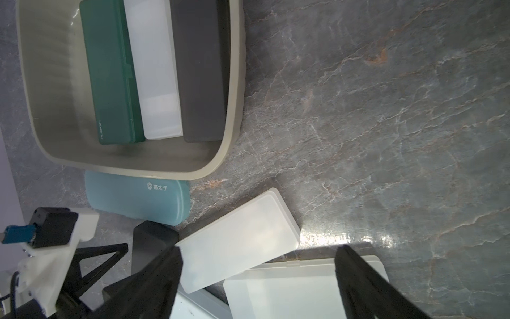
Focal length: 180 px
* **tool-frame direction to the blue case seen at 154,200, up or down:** down
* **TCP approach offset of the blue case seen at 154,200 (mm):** 149
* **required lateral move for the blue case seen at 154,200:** left
